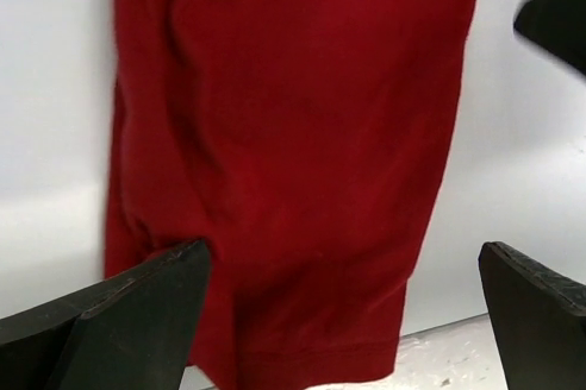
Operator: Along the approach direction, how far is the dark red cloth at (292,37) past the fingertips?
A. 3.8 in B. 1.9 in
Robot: A
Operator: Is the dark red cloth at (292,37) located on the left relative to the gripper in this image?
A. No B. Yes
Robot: B
